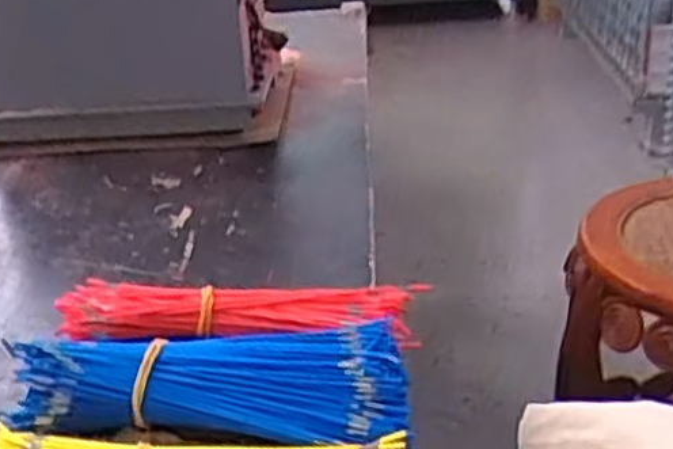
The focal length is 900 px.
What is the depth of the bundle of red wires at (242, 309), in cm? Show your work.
Opposite edges: (56, 309), (403, 317)
Real span: about 24.6 cm
Apparent span = sqrt((403 - 56)^2 + (317 - 309)^2) = 347 px
Depth = focal length * real span / apparent span = 900 * 24.6 / 347 = 63.8 cm
